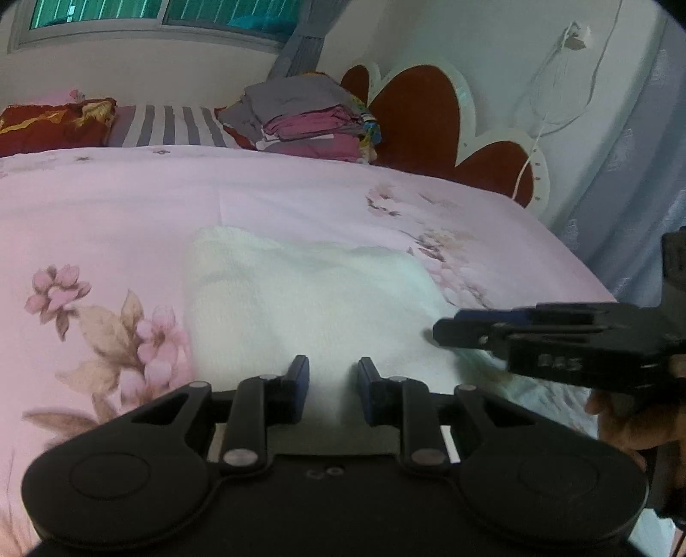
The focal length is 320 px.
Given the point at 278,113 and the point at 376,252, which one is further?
the point at 278,113

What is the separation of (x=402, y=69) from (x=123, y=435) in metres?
1.620

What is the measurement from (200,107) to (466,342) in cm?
171.3

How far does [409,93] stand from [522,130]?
559mm

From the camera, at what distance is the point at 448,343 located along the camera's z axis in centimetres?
19.5

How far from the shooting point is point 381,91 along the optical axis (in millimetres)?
1328

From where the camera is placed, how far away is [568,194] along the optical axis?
2.605 feet

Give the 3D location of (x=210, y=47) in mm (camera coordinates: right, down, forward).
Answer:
(-647, -1242, 1151)

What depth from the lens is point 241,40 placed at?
3.969 feet

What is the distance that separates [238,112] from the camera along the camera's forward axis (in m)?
1.262

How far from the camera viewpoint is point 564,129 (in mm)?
758

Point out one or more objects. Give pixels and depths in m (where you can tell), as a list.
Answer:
- small white garment [309, 300]: 0.187 m
- pink floral bedsheet [107, 206]: 0.220 m
- striped pillow [172, 127]: 1.049 m
- red pillow [52, 124]

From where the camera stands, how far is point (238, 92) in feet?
4.589

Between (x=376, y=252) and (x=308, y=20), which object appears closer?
(x=376, y=252)

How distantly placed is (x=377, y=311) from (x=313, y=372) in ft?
0.219

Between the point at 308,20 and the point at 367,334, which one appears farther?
the point at 308,20

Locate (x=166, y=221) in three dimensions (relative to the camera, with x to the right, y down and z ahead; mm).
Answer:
(-146, -61, 237)

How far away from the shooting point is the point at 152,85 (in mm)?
1135
